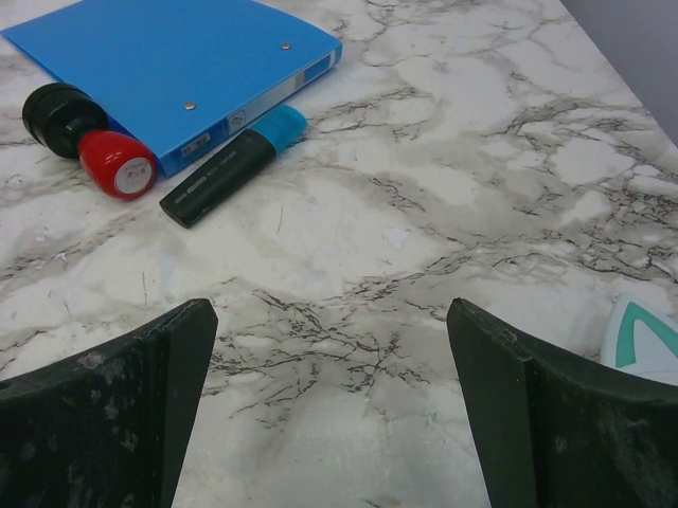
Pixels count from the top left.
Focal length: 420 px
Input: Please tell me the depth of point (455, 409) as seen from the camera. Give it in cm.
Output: 19.3
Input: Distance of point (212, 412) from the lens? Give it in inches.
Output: 7.4
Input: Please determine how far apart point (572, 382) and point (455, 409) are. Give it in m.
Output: 0.130
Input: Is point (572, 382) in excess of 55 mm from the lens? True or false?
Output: true
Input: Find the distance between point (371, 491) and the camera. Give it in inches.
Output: 6.8
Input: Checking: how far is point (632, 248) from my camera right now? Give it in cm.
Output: 24.5
